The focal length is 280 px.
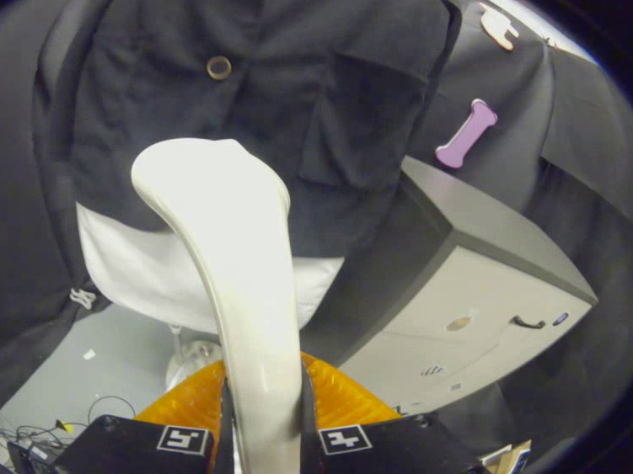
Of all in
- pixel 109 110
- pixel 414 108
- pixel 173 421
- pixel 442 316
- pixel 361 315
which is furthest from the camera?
pixel 361 315

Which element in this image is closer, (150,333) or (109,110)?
(109,110)

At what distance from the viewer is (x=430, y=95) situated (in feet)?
0.868

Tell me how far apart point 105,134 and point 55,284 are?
3.971 feet

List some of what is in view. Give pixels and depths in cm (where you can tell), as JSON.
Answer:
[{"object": "grey-topped cabinet", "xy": [483, 295], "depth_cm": 26.8}, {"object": "dark buttoned shirt", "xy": [265, 68], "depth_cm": 19.3}, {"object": "white garment steamer", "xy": [231, 263]}, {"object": "chest pocket", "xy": [369, 112], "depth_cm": 22.8}, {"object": "white mannequin torso", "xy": [137, 270], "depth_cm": 27.7}]

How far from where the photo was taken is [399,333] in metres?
0.300

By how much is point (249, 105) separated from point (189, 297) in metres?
0.263

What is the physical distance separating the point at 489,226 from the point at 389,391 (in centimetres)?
36.0

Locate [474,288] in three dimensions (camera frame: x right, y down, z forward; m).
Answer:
(0.173, 0.058, 0.259)

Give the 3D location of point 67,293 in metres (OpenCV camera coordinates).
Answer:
(-1.194, 0.294, 0.901)

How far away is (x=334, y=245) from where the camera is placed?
0.302m

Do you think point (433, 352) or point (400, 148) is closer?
point (400, 148)

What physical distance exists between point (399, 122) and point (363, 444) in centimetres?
27.8

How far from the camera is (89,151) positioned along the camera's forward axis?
7.61 inches

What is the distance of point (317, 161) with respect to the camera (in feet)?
0.816

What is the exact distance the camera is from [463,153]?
79.1cm

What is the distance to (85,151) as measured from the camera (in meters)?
0.192

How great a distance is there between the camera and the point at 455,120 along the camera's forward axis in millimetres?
690
